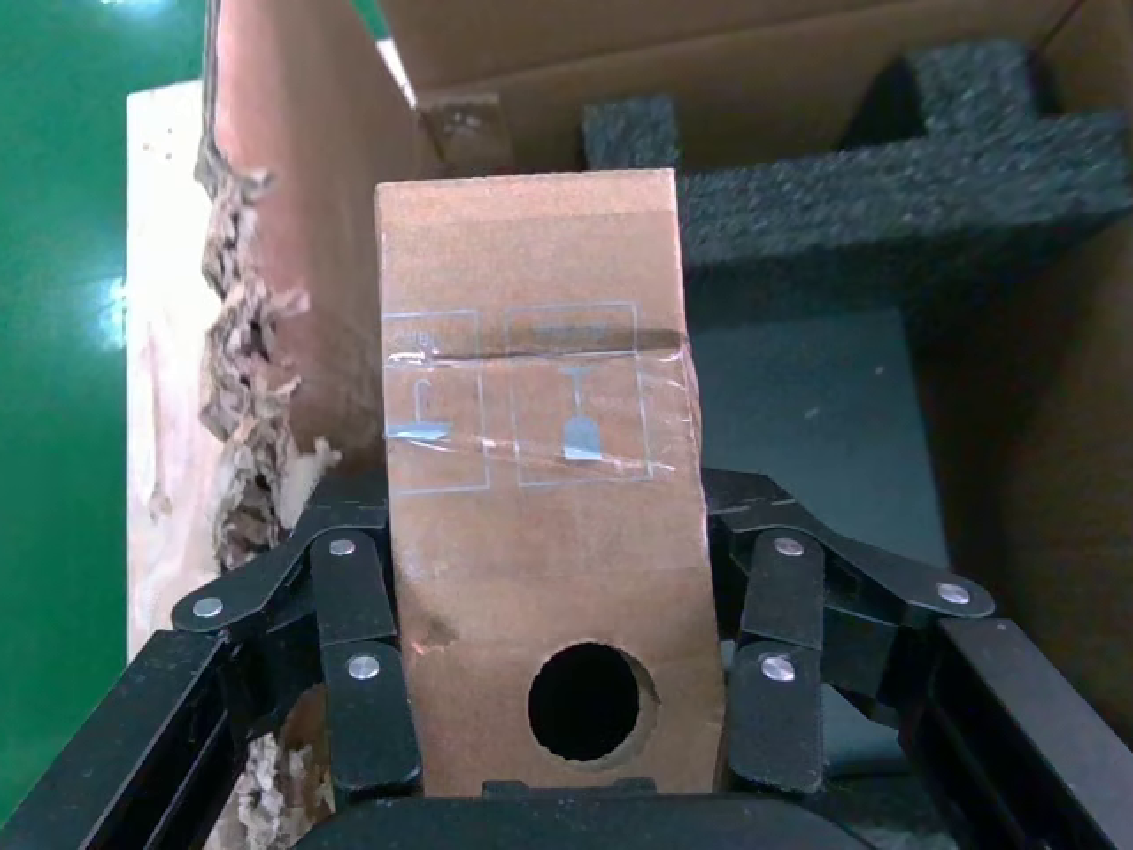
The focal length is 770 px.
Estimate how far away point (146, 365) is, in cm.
39.2
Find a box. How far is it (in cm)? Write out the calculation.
Location: (547, 521)
Edge pixels: (389, 498), (698, 476)
Apparent size = √((698 − 389)² + (498 − 476)²) = 310 px
Actual size ≈ 5.2 cm
Depth = focal length × actual size ÷ apparent size = 770 × 5.2 ÷ 310 = 12.9 cm
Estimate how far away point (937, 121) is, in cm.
32.1
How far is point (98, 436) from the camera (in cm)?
40.1
